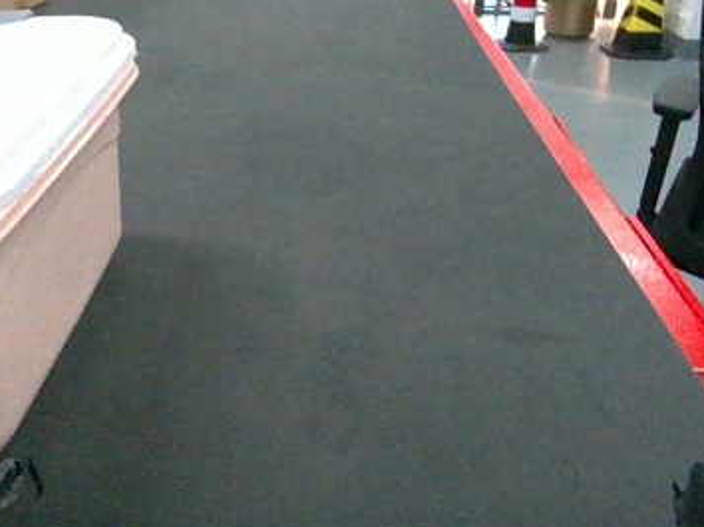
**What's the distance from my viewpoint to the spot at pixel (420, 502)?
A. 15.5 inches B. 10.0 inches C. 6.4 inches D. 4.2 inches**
A.

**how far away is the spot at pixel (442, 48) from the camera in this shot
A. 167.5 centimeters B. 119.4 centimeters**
B.

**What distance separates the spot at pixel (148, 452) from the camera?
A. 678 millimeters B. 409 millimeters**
B.

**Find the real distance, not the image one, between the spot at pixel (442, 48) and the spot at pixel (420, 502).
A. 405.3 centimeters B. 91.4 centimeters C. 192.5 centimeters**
B.

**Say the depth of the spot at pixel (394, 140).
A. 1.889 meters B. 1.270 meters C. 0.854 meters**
C.

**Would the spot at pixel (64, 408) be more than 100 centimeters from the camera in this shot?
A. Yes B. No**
B.

